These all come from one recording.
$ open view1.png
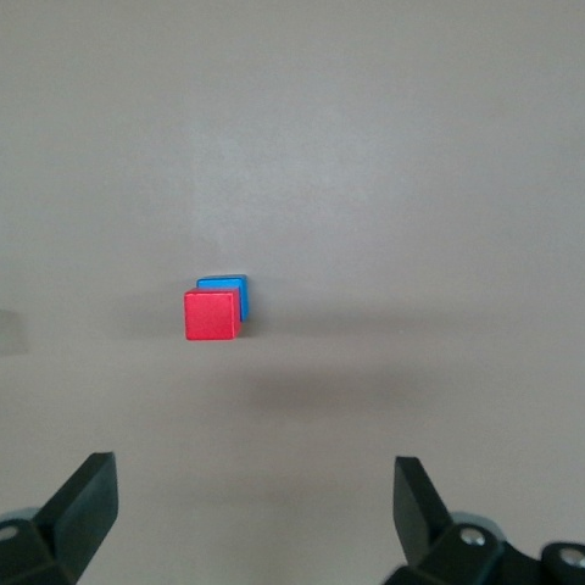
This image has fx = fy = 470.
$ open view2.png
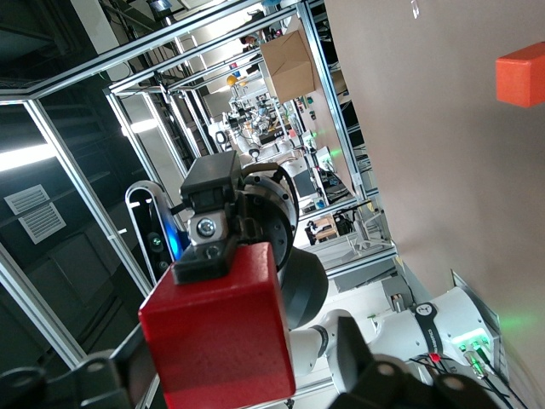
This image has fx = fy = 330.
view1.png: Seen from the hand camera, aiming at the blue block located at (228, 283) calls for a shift up.
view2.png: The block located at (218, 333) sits 41 millimeters from the gripper's fingertips.
